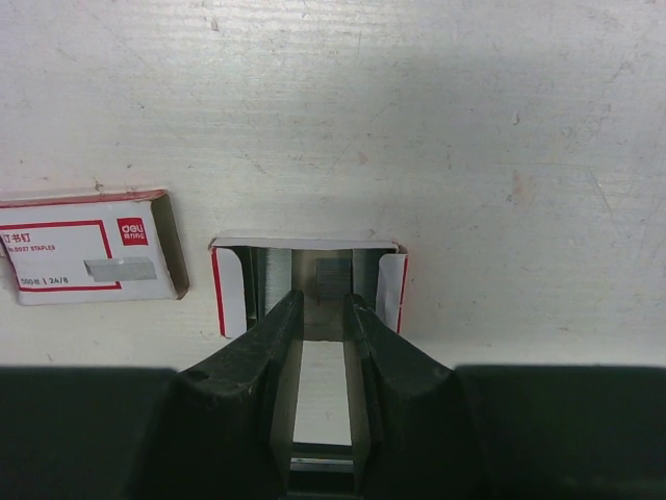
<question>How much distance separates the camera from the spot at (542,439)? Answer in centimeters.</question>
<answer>2.9 centimeters</answer>
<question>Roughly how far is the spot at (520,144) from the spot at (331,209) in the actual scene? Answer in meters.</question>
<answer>0.067 meters</answer>
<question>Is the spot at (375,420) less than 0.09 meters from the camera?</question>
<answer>yes</answer>
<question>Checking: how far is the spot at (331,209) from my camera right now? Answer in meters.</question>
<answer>0.146 meters</answer>
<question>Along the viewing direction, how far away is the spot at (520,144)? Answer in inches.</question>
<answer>5.3 inches</answer>
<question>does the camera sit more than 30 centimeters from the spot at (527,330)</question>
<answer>no</answer>
